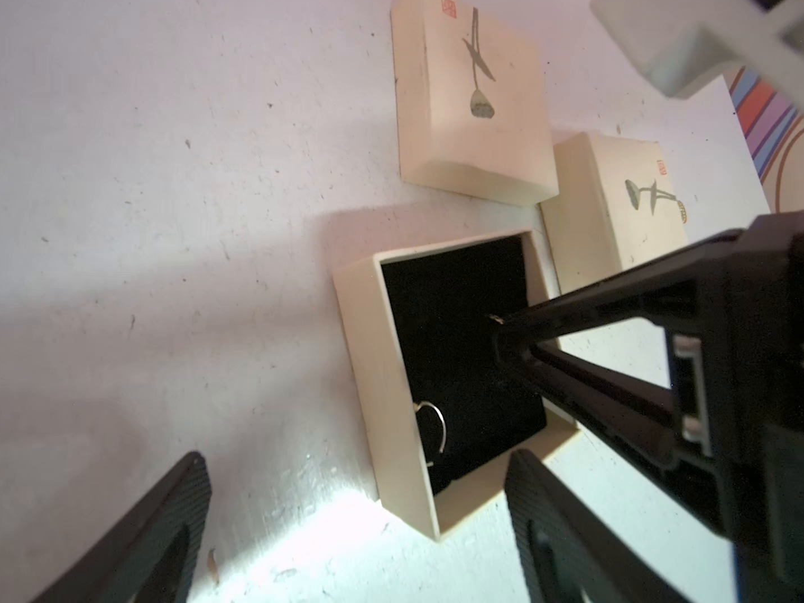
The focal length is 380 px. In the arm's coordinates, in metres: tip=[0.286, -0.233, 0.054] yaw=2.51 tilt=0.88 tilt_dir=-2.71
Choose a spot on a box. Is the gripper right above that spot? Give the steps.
Box: pixel (476, 144)
Spot straight below the gripper: (295, 447)
Gap right in the picture ≈ 0.071 m
Gap up in the picture ≈ 0.118 m
Picture right, in the arm's axes = (cos(yaw), sin(yaw)) = (cos(2.51), sin(2.51)) = (-0.807, 0.590)
Picture up, in the arm's axes = (-sin(yaw), cos(yaw)) = (-0.590, -0.807)
Move = gap right · picture right + gap up · picture up = 0.071 · (-0.807, 0.590) + 0.118 · (-0.590, -0.807) = (-0.127, -0.053) m
Goal = tip + move = (0.286, -0.233) + (-0.127, -0.053) = (0.159, -0.286) m
Distance to move = √((-0.127)² + (-0.053)²) = 0.138 m
Lined up (within 0.02 m)? 0.138 ≥ 0.02, so no
